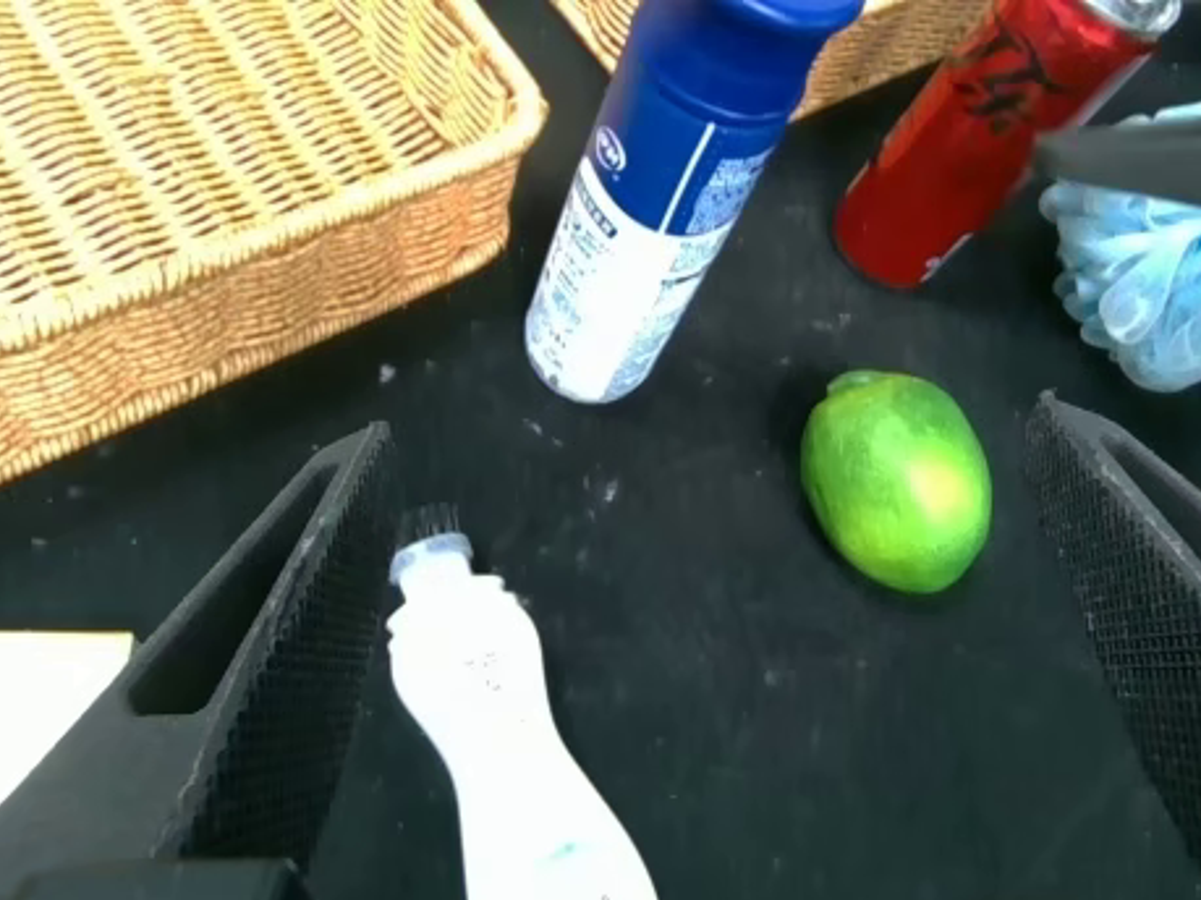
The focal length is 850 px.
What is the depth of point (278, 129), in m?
0.322
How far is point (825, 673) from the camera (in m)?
0.305
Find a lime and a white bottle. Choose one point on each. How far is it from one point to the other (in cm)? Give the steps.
Lime: pixel (896, 472), depth ≈ 28.4 cm
White bottle: pixel (550, 862), depth ≈ 22.0 cm
Difference across the image ≈ 14.9 cm
Depth difference = 28.4 − 22.0 = 6.4 cm
Distance = √(difference across the image² + depth difference²) = √(14.9² + 6.4²) = 16.2 cm
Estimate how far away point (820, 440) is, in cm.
30.0
